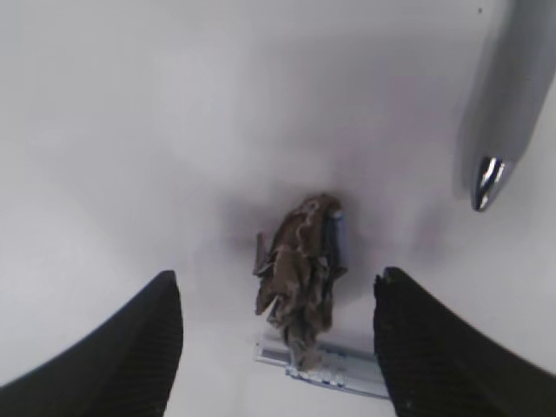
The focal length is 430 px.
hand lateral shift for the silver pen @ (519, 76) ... 5 centimetres to the right.
